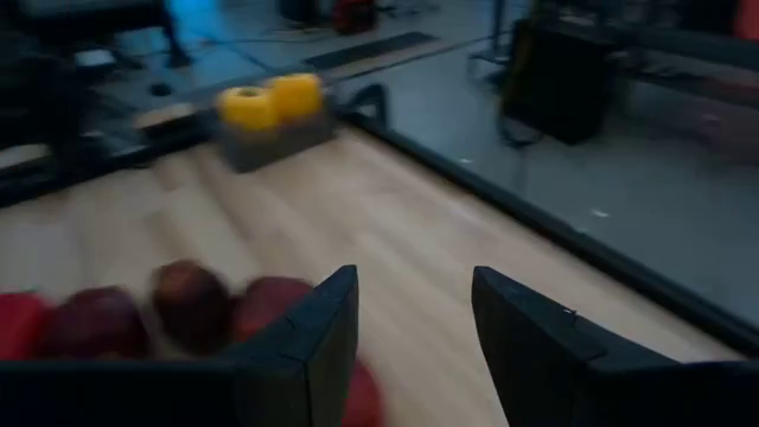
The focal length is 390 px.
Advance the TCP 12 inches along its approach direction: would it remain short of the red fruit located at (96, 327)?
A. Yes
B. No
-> B
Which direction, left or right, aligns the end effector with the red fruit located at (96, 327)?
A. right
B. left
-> B
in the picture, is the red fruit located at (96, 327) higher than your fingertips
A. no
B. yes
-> A
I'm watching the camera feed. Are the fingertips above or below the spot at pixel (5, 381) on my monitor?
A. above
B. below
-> A
